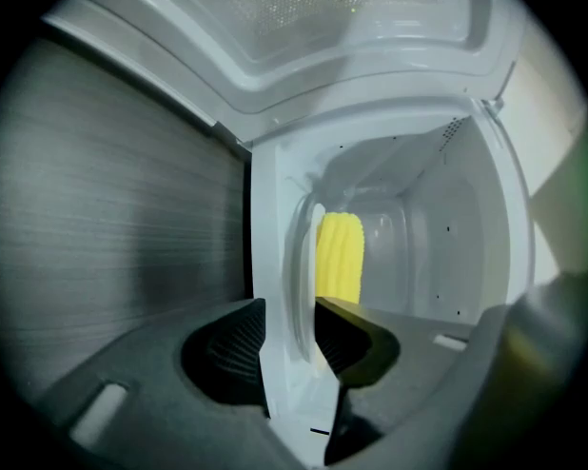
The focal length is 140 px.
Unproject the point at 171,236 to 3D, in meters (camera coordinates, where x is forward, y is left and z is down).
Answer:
(0.073, 0.076, 0.001)

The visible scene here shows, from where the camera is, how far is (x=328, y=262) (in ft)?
0.42

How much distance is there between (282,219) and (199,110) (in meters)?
0.10

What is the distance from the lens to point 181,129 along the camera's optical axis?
0.07 metres

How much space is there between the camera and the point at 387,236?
11.42 inches

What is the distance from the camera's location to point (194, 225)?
88mm

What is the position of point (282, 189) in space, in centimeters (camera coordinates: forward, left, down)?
(11.8, 1.0, -3.8)

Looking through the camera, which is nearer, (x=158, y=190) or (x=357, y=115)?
(x=158, y=190)

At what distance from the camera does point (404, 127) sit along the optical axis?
0.285 ft

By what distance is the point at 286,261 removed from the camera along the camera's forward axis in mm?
110

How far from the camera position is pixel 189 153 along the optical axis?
0.08 m

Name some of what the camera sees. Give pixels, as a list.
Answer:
- white plate (308, 275)
- yellow corn (341, 257)

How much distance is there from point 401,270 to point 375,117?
1.015 ft

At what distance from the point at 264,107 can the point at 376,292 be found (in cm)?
37.0

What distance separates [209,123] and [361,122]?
0.12 meters

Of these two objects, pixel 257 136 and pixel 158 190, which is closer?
pixel 158 190

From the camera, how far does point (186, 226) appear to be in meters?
0.08

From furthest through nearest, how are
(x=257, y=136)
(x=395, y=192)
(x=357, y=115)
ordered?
(x=395, y=192) → (x=257, y=136) → (x=357, y=115)
